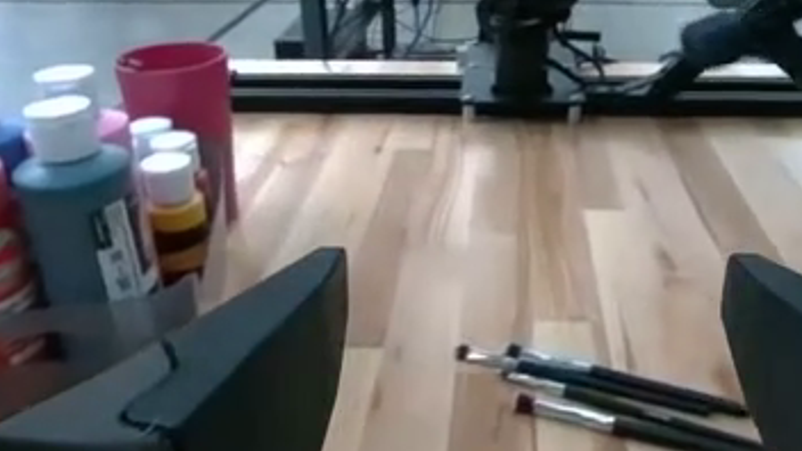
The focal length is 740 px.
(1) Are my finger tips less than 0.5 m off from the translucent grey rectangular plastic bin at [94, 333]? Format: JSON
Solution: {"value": true}
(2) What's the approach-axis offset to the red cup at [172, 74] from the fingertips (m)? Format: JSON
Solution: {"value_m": 0.387}
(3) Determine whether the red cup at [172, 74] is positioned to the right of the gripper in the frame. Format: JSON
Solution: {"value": false}
